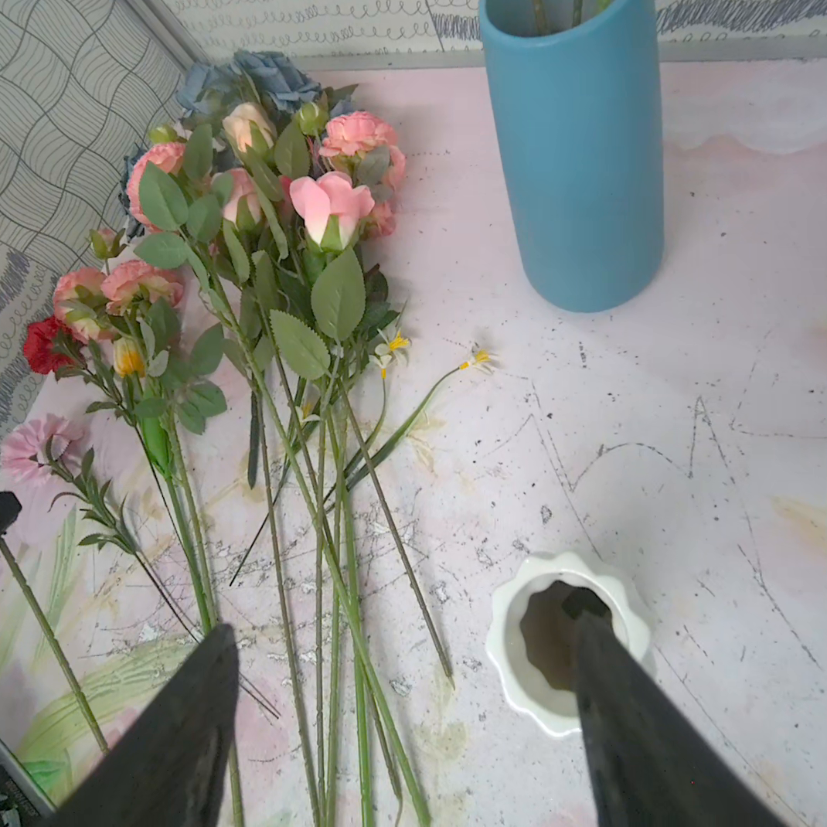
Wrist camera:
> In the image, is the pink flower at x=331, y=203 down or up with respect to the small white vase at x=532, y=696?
Up
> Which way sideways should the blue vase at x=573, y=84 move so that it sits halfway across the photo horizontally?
Left
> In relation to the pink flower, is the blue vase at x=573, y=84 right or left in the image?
Right
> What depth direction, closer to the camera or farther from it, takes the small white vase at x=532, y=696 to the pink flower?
Farther
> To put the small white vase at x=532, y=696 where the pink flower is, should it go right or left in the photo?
Left
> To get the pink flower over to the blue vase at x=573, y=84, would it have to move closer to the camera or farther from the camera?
Closer
